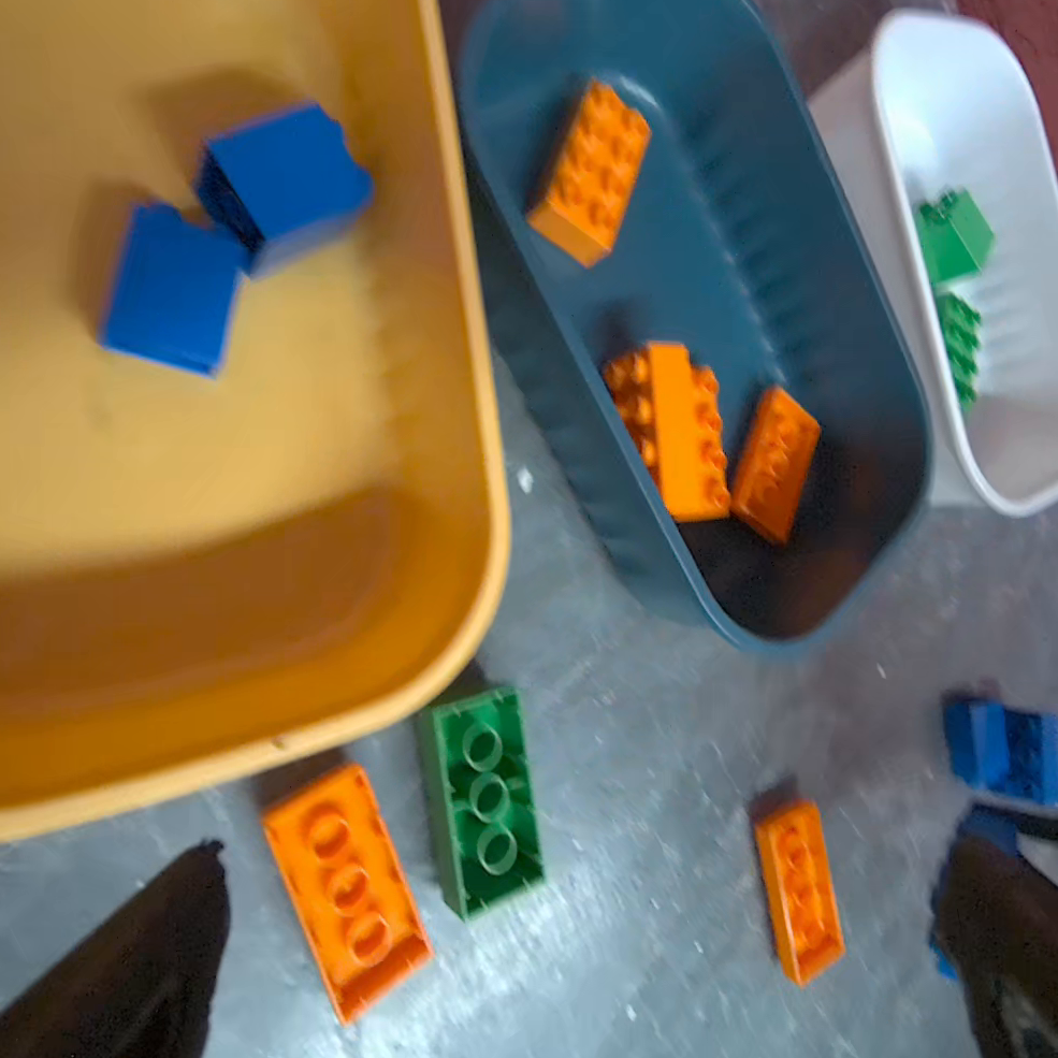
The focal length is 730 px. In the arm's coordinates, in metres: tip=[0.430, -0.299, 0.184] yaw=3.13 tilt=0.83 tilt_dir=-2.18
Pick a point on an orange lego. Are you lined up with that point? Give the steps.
Orange lego: at (347, 885)
Where the gripper would land if lowered straight down: (304, 726)
Offset right in the picture ≈ 0.016 m
Offset up in the picture ≈ -0.047 m
Picture right, in the arm's axes = (cos(yaw), sin(yaw)) = (cos(3.13), sin(3.13)) = (-1.000, 0.012)
Picture up, in the arm's axes = (-sin(yaw), cos(yaw)) = (-0.012, -1.000)
Move = offset right × picture right + offset up × picture up = 0.016 × (-1.000, 0.012) + (-0.047) × (-0.012, -1.000) = (-0.015, 0.047) m
Goal = tip + move = (0.430, -0.299) + (-0.015, 0.047) = (0.415, -0.252) m
Distance to move = √((-0.015)² + 0.047²) = 0.049 m
Lined up (within 0.02 m)? 0.049 ≥ 0.02, so no
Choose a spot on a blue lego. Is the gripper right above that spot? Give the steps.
Blue lego: at (182, 263)
Where the gripper would land if lowered straight down: (304, 726)
Offset right in the picture ≈ -0.048 m
Offset up in the picture ≈ 0.128 m
Picture right, in the arm's axes = (cos(yaw), sin(yaw)) = (cos(3.13), sin(3.13)) = (-1.000, 0.012)
Picture up, in the arm's axes = (-sin(yaw), cos(yaw)) = (-0.012, -1.000)
Move = offset right × picture right + offset up × picture up = -0.048 × (-1.000, 0.012) + 0.128 × (-0.012, -1.000) = (0.046, -0.129) m
Goal = tip + move = (0.430, -0.299) + (0.046, -0.129) = (0.476, -0.428) m
Distance to move = √(0.046² + (-0.129)²) = 0.137 m
Lined up (within 0.02 m)? 0.137 ≥ 0.02, so no
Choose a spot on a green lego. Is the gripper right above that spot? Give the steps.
Green lego: at (482, 813)
Where the gripper would land if lowered straight down: (304, 726)
Offset right in the picture ≈ 0.058 m
Offset up in the picture ≈ -0.030 m
Picture right, in the arm's axes = (cos(yaw), sin(yaw)) = (cos(3.13), sin(3.13)) = (-1.000, 0.012)
Picture up, in the arm's axes = (-sin(yaw), cos(yaw)) = (-0.012, -1.000)
Move = offset right × picture right + offset up × picture up = 0.058 × (-1.000, 0.012) + (-0.030) × (-0.012, -1.000) = (-0.058, 0.031) m
Goal = tip + move = (0.430, -0.299) + (-0.058, 0.031) = (0.372, -0.268) m
Distance to move = √((-0.058)² + 0.031²) = 0.066 m
Lined up (within 0.02 m)? 0.066 ≥ 0.02, so no
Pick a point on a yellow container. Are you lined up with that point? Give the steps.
Yellow container: at (46, 581)
Where the gripper would land if lowered straight down: (304, 726)
Offset right in the picture ≈ -0.072 m
Offset up in the picture ≈ 0.041 m
Picture right, in the arm's axes = (cos(yaw), sin(yaw)) = (cos(3.13), sin(3.13)) = (-1.000, 0.012)
Picture up, in the arm's axes = (-sin(yaw), cos(yaw)) = (-0.012, -1.000)
Move = offset right × picture right + offset up × picture up = -0.072 × (-1.000, 0.012) + 0.041 × (-0.012, -1.000) = (0.072, -0.042) m
Goal = tip + move = (0.430, -0.299) + (0.072, -0.042) = (0.502, -0.341) m
Distance to move = √(0.072² + (-0.042)²) = 0.083 m
Lined up (within 0.02 m)? 0.083 ≥ 0.02, so no
